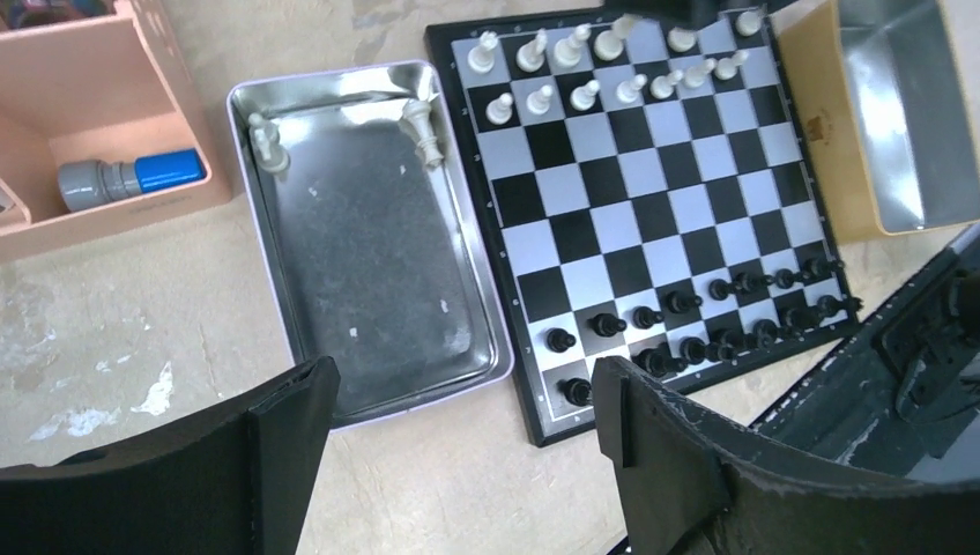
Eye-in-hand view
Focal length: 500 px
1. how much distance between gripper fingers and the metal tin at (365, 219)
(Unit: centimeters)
roughly 19.3 cm
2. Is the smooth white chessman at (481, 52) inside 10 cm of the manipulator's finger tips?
No.
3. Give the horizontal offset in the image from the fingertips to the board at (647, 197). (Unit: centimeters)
About 11.4 cm right, I think.
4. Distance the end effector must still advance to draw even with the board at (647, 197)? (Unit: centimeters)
19.9 cm from the fingertips.
